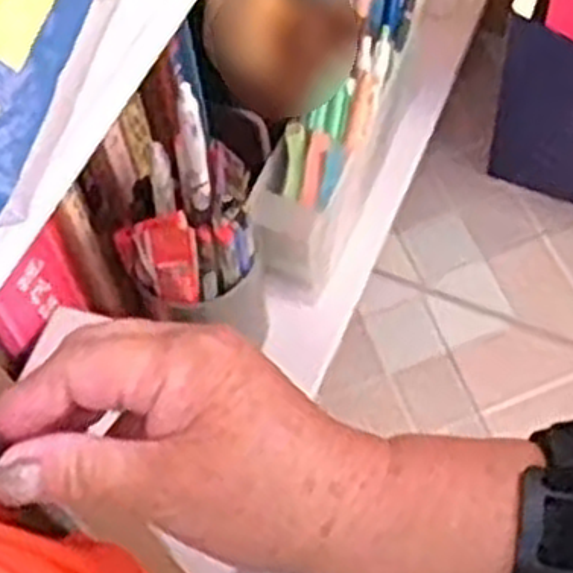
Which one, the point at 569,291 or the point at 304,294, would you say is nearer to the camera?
the point at 304,294

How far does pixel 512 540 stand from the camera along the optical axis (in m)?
0.328

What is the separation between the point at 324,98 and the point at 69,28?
0.441 metres

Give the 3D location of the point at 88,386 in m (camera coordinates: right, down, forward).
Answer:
(-0.060, 0.030, 0.336)

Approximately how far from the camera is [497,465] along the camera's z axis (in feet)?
1.110

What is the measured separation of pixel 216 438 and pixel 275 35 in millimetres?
396

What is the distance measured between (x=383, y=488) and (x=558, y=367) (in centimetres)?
49.9

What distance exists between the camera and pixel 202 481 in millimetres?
323

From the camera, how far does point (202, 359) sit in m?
0.330

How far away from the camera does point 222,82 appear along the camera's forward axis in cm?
66.6

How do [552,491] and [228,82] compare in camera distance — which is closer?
[552,491]

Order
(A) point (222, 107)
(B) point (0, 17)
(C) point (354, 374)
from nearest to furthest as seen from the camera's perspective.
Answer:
(B) point (0, 17) → (A) point (222, 107) → (C) point (354, 374)

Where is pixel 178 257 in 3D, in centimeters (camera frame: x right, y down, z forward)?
(-5.7, -1.6, 57.2)

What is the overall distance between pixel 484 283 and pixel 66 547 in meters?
0.525

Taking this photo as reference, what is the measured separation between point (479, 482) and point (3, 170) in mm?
171

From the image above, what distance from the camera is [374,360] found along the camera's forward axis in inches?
31.99

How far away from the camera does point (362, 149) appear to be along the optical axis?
692 mm

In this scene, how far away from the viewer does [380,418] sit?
30.97 inches

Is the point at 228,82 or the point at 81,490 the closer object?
the point at 81,490

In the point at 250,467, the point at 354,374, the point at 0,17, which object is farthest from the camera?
the point at 354,374

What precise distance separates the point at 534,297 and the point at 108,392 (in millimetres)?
554

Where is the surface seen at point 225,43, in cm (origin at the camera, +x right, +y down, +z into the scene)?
(-4.0, -15.7, 67.2)

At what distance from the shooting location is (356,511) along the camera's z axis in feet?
1.072
